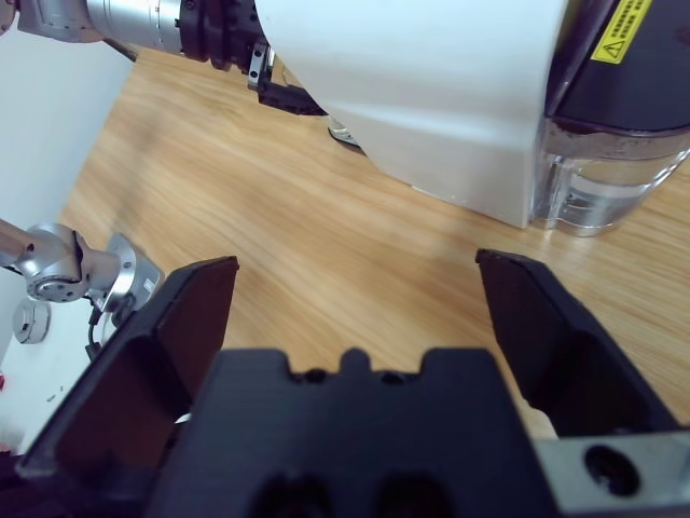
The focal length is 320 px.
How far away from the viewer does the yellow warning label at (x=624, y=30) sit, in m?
0.139 m.
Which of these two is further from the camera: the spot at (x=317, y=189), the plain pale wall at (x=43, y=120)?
The plain pale wall at (x=43, y=120).
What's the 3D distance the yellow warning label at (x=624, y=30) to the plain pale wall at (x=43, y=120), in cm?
101.4 cm.
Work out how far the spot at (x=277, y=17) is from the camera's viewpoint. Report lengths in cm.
20.2 cm.
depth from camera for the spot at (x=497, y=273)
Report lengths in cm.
10.7 cm.
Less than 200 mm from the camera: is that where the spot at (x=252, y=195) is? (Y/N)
N.
